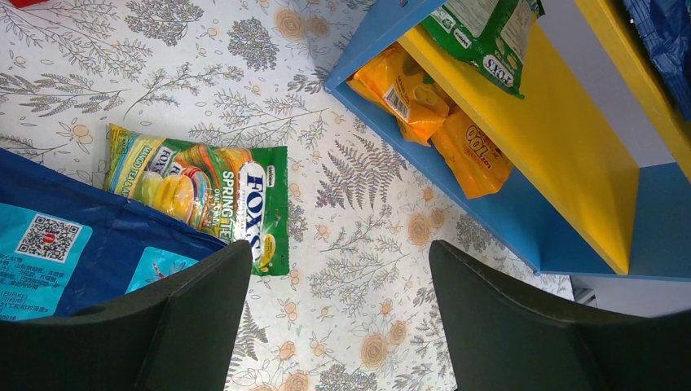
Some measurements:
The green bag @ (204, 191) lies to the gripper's left.
